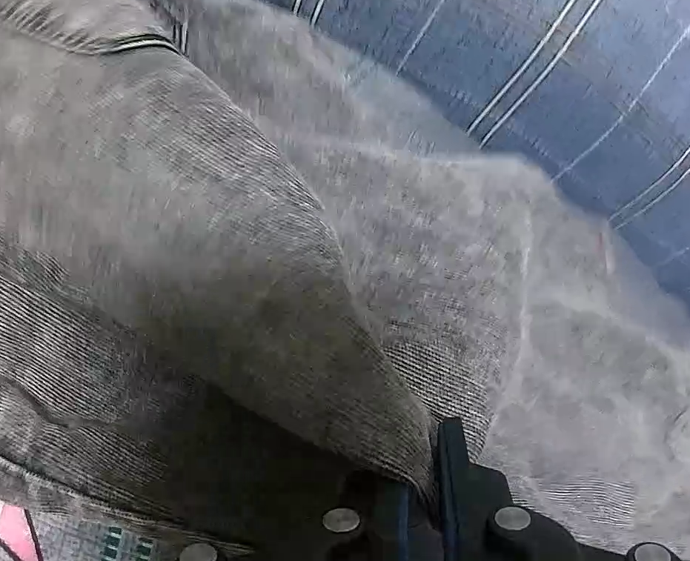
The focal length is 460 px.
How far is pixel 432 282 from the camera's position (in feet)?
0.483

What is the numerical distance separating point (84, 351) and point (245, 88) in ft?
0.455

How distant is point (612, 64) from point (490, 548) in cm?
33.1

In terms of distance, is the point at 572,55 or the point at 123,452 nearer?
the point at 123,452

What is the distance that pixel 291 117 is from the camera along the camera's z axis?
192mm

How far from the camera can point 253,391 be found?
104 mm

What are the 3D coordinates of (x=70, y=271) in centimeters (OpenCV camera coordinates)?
(-7.0, -0.3, 10.0)

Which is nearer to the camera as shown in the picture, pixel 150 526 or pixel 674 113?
pixel 150 526

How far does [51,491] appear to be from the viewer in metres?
0.082

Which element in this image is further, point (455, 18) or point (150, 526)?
point (455, 18)

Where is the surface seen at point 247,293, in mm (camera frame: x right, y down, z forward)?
(-23, 3, 105)

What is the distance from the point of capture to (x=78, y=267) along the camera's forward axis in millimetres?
101

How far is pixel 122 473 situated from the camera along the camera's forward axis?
0.091 meters

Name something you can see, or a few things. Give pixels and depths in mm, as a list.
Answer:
- blue plaid pillow (569,14): 247 mm

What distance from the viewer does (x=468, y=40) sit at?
27.8cm

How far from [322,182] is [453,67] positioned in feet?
0.638

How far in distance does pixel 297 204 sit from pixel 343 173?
0.064 metres

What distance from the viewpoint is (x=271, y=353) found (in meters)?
0.103
